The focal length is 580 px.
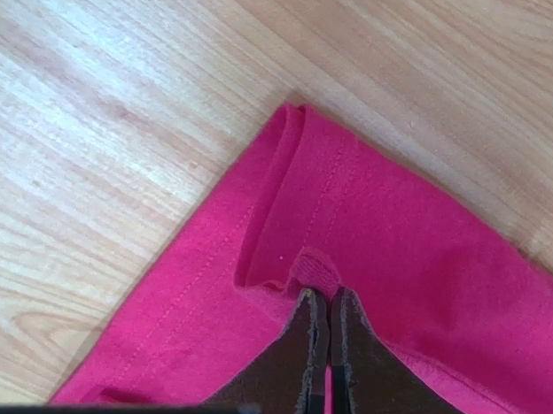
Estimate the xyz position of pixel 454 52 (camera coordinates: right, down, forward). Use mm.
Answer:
(61, -53, 193)

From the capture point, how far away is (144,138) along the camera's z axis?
194 millimetres

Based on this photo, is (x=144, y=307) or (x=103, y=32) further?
(x=144, y=307)

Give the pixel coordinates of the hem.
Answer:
(315, 267)

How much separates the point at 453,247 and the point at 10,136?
0.156 metres

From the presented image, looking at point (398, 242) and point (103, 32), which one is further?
point (398, 242)

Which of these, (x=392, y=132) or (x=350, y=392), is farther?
(x=392, y=132)

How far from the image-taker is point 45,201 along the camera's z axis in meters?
0.198

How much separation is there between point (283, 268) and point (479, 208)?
79 mm

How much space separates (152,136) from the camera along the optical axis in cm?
19.4

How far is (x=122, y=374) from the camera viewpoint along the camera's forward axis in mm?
221

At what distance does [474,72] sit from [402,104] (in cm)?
2.8

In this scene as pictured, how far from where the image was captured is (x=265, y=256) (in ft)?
0.670

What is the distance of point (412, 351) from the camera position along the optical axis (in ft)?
0.738

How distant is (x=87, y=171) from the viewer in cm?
19.6

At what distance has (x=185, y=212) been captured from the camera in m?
0.204

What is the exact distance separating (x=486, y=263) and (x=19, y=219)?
0.550 feet

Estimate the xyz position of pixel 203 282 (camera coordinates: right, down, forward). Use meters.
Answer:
(-0.026, 0.027, 0.210)
